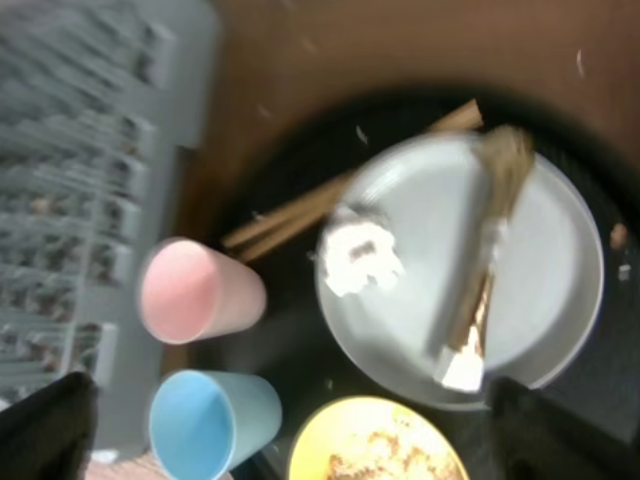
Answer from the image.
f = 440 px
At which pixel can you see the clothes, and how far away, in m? The camera can't see the clothes from here.
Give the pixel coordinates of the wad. [358, 258]
